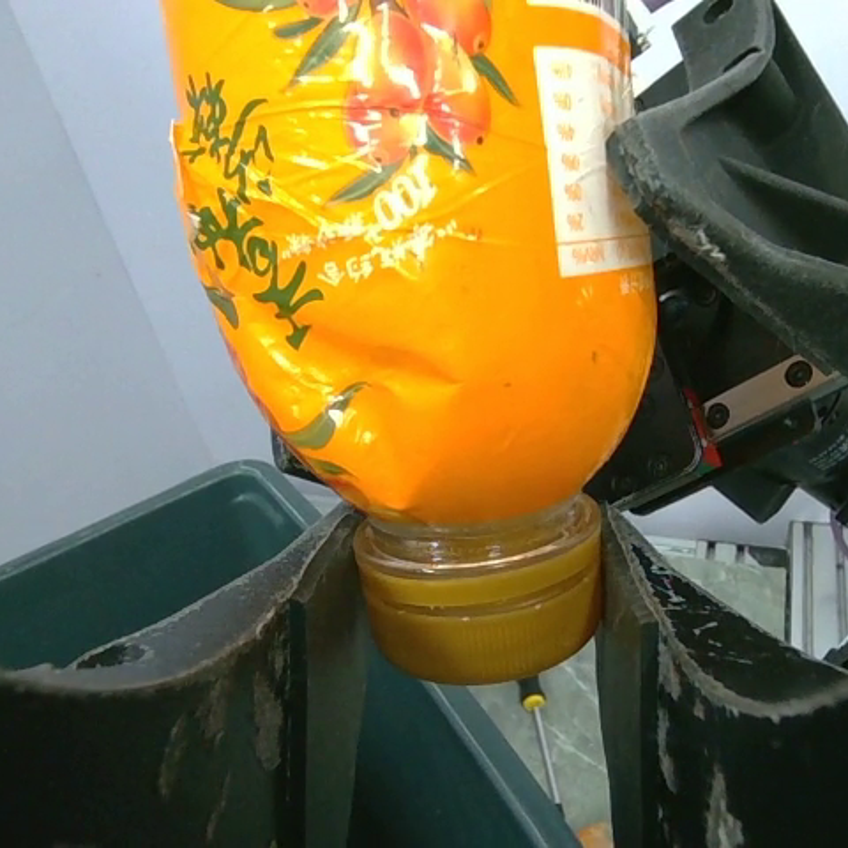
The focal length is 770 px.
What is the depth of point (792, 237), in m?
0.13
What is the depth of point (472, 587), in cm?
9.8
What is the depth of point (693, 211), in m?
0.10
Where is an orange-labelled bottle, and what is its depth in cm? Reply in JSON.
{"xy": [421, 248], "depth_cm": 8.8}
